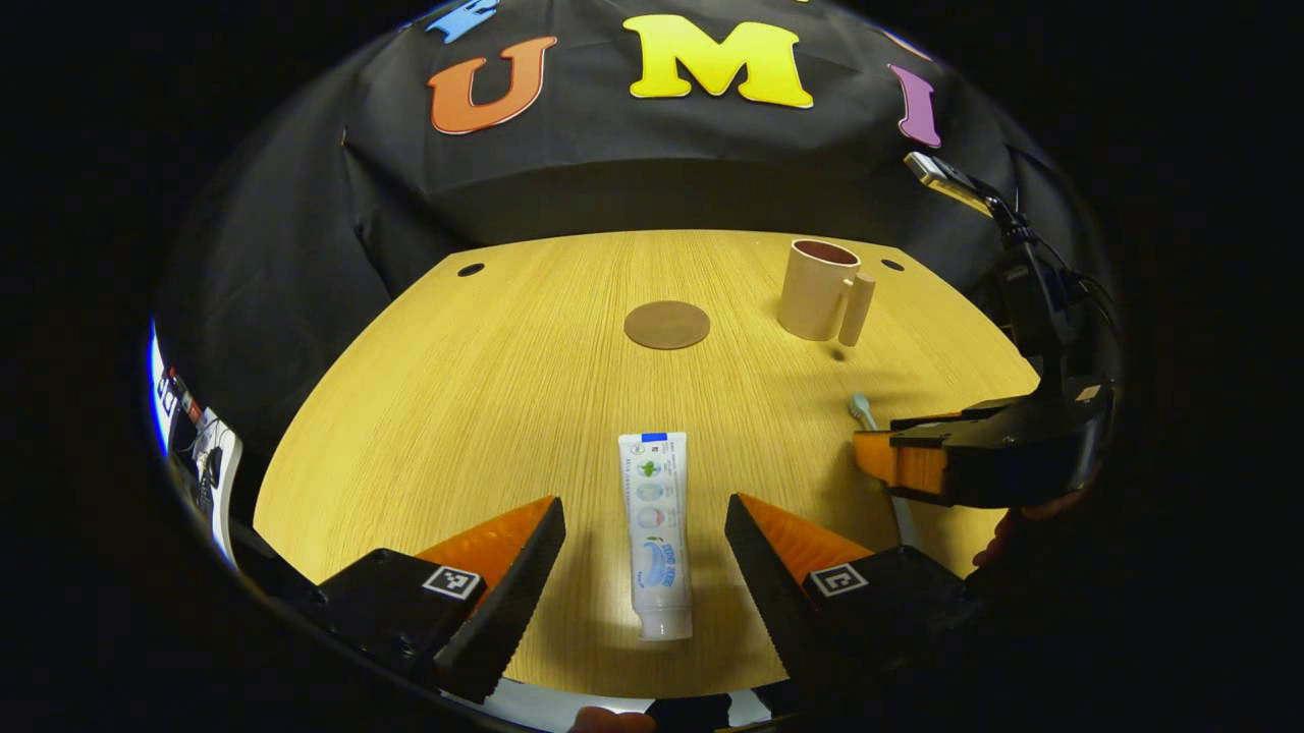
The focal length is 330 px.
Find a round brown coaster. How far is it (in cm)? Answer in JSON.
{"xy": [666, 325], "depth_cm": 32.6}
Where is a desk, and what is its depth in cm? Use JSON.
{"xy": [489, 367], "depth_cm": 29.3}
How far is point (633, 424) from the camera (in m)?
0.24
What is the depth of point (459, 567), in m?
0.08
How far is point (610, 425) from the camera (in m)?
0.24
